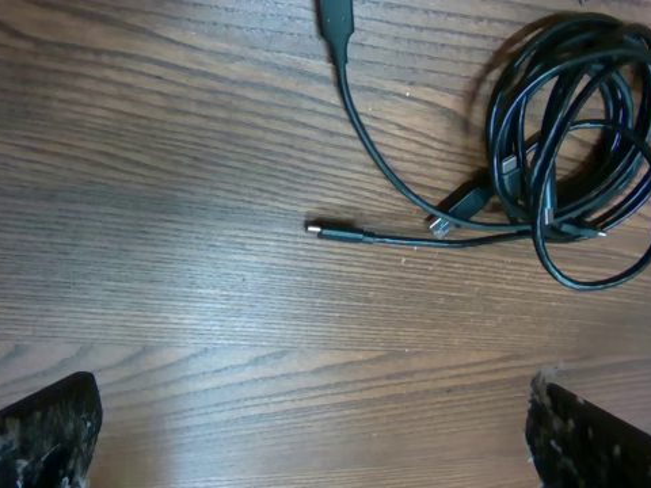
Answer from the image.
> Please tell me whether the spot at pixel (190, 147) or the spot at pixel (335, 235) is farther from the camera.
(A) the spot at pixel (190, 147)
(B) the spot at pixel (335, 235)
B
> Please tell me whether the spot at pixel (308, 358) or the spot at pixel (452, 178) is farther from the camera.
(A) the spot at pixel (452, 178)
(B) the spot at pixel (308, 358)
B
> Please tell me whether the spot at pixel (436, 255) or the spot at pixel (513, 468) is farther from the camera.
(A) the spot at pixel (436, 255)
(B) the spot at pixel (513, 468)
B
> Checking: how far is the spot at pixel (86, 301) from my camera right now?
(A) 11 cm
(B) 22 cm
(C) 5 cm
B
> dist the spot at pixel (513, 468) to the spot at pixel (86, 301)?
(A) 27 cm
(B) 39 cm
B
